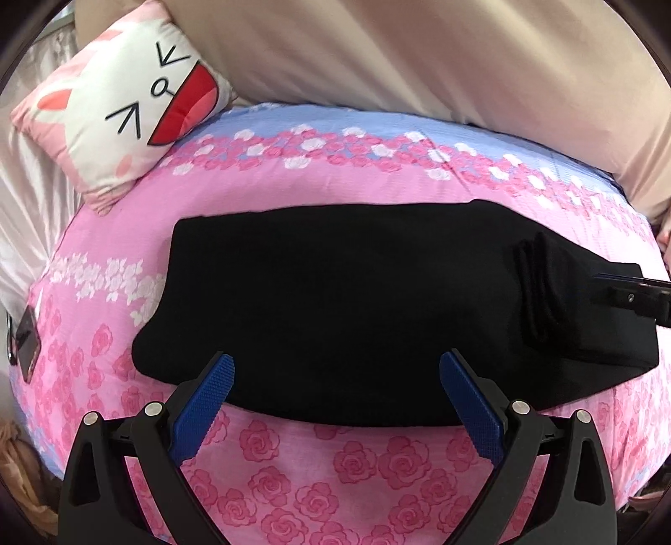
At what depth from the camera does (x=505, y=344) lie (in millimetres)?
182

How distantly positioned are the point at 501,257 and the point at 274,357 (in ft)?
0.759

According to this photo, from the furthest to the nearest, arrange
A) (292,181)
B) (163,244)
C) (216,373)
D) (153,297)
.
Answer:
(292,181) > (163,244) > (153,297) > (216,373)

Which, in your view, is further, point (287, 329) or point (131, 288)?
point (131, 288)

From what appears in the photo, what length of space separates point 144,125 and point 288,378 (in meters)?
0.447

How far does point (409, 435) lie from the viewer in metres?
0.158

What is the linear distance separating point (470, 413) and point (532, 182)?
1.443ft

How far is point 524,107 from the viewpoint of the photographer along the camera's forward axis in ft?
0.914

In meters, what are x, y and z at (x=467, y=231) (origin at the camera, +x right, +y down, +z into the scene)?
(0.133, -0.051, 0.236)

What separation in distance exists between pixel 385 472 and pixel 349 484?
2.6 centimetres

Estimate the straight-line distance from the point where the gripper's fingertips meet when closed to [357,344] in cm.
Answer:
5.7

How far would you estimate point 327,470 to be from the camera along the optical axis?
14.5cm

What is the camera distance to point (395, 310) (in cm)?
19.9

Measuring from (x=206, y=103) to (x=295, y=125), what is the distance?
19.3 cm

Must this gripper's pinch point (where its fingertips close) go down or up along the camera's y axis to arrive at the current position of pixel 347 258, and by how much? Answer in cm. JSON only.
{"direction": "up", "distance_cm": 5.5}

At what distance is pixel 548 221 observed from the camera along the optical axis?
0.916ft

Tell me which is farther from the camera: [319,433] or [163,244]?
[163,244]

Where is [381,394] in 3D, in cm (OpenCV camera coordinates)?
(3.1, 7.8, 16.6)

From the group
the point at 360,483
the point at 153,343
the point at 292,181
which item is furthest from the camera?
the point at 292,181

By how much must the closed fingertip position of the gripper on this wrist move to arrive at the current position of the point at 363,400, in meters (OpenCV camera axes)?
(0.019, 0.047, 0.034)

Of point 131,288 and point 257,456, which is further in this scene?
point 131,288

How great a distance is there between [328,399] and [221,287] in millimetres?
123

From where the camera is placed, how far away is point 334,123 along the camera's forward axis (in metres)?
0.399

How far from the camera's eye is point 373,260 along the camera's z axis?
0.222 metres

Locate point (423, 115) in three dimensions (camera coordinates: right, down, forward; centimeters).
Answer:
(16.8, -32.1, 40.6)

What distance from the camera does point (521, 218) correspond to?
0.795 feet

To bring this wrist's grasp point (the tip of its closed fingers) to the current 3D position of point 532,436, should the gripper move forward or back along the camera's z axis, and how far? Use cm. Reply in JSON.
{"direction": "back", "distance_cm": 8.2}
